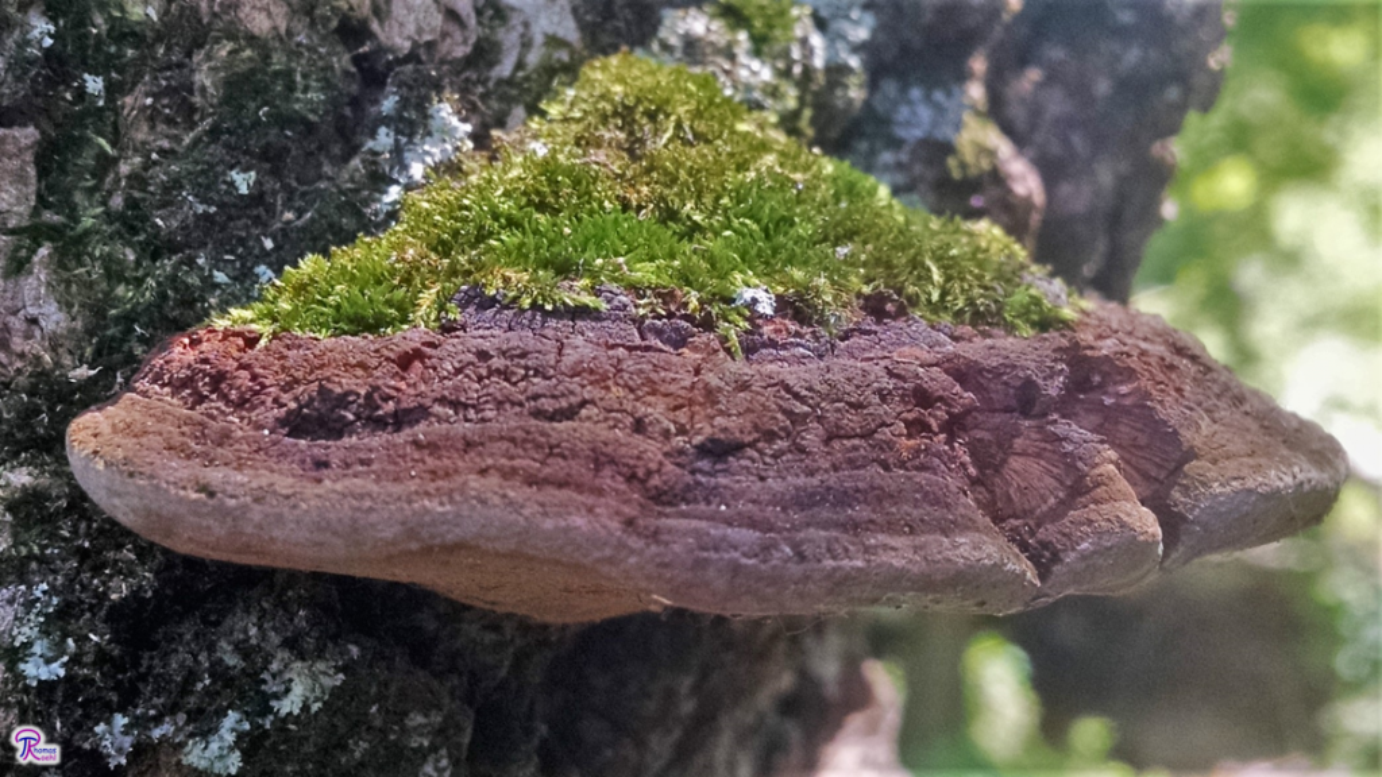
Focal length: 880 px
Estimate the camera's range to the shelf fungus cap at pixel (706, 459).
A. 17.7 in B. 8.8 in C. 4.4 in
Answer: C
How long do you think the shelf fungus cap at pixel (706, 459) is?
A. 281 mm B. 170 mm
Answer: B
